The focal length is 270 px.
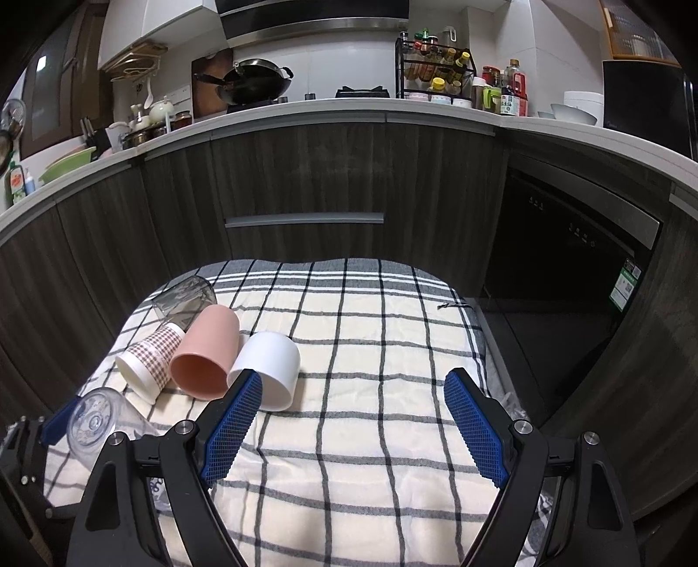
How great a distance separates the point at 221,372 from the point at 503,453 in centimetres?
28.2

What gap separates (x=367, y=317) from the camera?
15.00 inches

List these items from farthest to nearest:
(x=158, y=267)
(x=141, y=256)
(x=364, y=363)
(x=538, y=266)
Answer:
(x=158, y=267), (x=141, y=256), (x=538, y=266), (x=364, y=363)

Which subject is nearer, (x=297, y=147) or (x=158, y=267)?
(x=297, y=147)

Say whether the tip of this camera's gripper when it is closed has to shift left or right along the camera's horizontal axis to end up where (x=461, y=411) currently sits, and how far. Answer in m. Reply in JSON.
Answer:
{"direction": "right", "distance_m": 0.041}

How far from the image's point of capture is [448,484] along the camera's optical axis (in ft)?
0.62

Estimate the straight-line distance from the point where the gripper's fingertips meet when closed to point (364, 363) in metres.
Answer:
0.19

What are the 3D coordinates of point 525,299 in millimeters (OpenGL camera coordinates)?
(503, -1, -669)

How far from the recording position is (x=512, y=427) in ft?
0.22

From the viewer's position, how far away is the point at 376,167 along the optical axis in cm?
78.5

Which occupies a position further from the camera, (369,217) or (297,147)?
(369,217)

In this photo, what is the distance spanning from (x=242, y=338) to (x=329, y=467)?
0.21m

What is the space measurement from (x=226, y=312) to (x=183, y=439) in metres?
0.27

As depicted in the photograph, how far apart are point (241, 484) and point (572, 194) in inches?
29.27

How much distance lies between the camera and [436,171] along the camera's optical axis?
77.4cm

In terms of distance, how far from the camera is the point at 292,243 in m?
0.96

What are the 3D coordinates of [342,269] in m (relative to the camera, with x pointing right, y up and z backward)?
(-0.019, 0.054, -0.485)

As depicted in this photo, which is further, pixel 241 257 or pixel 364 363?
pixel 241 257

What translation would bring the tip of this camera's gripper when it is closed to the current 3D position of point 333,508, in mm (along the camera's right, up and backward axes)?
(-18, -141, -47)

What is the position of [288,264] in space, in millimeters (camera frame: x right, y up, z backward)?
(-124, 66, -506)

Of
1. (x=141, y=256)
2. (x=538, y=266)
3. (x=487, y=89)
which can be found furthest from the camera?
(x=141, y=256)

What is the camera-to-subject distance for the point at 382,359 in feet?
1.04

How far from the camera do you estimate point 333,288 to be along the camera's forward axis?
17.28 inches

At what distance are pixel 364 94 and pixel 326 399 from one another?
3.328 feet

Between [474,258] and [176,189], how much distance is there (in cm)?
119.8

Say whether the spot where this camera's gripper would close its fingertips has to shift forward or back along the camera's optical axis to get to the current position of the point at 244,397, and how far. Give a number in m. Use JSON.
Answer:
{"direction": "back", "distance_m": 0.036}

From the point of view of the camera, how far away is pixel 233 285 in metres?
0.45
